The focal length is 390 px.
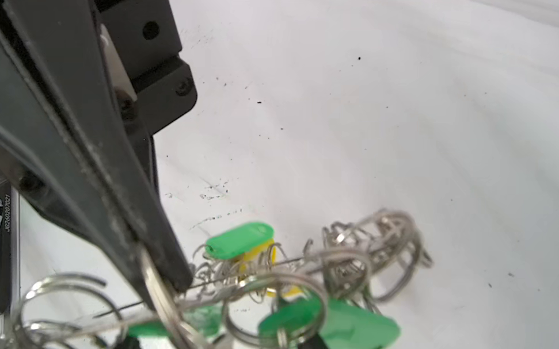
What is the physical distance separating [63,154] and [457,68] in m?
0.338

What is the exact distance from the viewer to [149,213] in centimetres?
7.0

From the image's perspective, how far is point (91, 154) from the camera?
72 millimetres

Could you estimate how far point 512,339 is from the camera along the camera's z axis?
0.263 m

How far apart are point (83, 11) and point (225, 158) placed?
27.1cm

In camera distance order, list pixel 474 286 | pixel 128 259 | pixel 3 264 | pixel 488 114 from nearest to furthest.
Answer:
pixel 128 259 < pixel 474 286 < pixel 488 114 < pixel 3 264

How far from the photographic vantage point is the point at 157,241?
0.069 metres

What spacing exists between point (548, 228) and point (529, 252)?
19mm

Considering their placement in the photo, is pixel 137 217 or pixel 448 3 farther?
pixel 448 3

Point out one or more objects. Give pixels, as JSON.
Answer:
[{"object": "hanging keys", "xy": [353, 328]}]

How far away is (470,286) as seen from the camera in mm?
277

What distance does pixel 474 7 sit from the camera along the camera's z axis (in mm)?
361

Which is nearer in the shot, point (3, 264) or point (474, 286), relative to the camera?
point (474, 286)

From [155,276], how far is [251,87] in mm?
330

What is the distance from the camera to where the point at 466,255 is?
0.935 ft

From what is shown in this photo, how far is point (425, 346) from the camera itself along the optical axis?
0.883 ft

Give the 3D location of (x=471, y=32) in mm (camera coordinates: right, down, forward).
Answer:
(160, -116, 352)

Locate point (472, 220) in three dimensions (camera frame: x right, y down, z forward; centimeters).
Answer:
(12.7, 2.7, 29.3)
